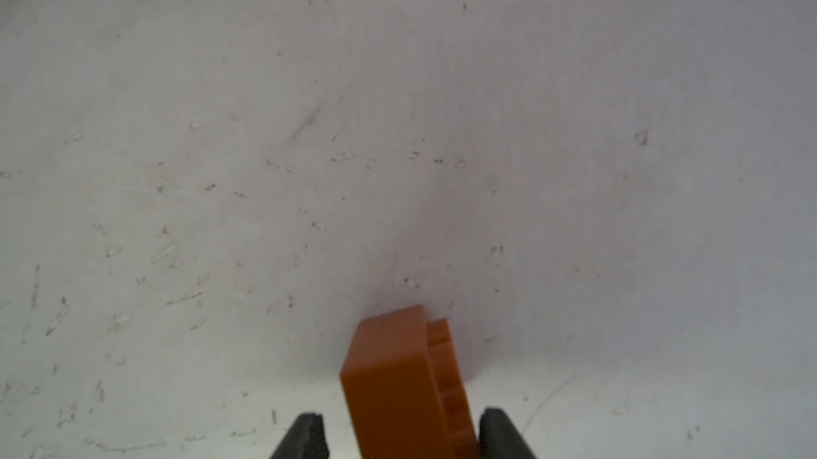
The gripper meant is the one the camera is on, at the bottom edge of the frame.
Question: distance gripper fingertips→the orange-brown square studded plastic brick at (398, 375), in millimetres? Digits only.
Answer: 20

